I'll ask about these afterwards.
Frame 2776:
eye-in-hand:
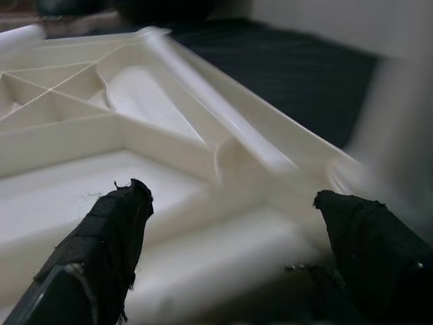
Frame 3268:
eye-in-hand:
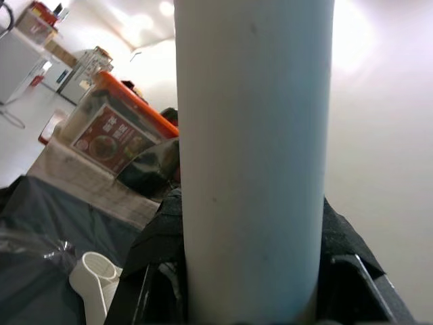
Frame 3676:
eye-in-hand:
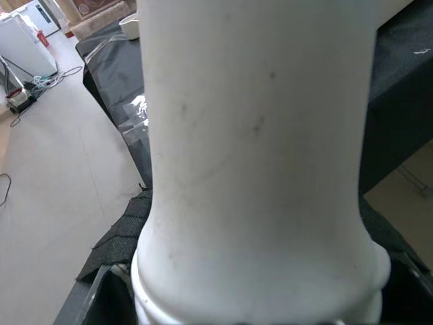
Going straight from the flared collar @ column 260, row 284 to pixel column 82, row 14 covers 1.321 meters.
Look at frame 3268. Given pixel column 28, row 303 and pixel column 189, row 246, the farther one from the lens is pixel column 28, row 303.
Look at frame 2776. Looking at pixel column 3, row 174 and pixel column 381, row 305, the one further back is pixel column 3, row 174.
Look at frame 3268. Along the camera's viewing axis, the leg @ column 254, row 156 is 0.055 meters out.
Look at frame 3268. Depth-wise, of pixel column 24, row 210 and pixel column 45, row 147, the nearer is pixel column 24, row 210.
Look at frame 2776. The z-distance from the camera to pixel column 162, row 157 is 0.226 meters.
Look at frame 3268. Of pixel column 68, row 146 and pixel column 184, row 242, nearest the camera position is pixel column 184, row 242.
